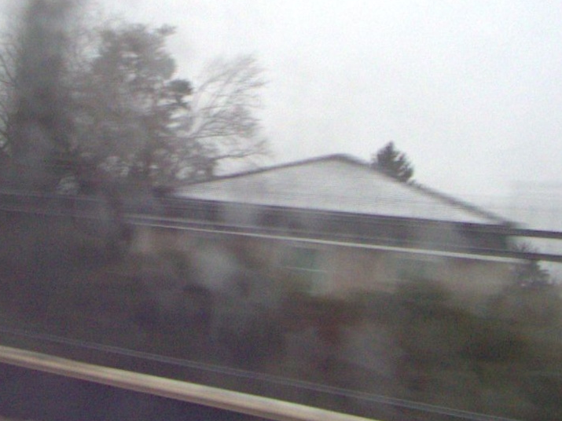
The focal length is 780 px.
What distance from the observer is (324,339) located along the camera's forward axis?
769cm

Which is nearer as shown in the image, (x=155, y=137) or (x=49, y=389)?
(x=49, y=389)

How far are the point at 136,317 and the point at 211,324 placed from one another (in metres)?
0.82

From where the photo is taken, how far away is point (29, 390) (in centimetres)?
611

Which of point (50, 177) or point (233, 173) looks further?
point (233, 173)

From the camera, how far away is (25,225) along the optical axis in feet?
24.2

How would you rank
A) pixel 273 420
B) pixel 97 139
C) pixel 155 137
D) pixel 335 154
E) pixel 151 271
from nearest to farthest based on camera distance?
pixel 273 420
pixel 151 271
pixel 97 139
pixel 155 137
pixel 335 154

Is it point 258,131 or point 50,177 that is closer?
point 50,177

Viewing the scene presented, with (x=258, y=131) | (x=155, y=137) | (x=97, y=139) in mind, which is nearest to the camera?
(x=97, y=139)

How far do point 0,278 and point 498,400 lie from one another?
16.1 ft

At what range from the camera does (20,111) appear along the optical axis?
7686 mm

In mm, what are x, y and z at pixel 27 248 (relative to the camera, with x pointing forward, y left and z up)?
(7589, 2567, -362)

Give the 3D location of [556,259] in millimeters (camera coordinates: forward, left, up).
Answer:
(5248, -1661, -311)

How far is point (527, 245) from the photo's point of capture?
5295 mm

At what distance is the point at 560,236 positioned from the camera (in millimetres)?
5271

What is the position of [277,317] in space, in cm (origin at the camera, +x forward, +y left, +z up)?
(778, 6, -102)

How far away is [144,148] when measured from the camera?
65.5 ft

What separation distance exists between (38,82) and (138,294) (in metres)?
2.40

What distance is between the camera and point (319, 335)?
25.1 feet

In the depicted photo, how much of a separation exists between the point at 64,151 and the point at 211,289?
2074 mm

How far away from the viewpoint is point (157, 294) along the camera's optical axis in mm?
8205

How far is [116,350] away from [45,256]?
153cm

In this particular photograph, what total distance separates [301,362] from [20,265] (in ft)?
9.67
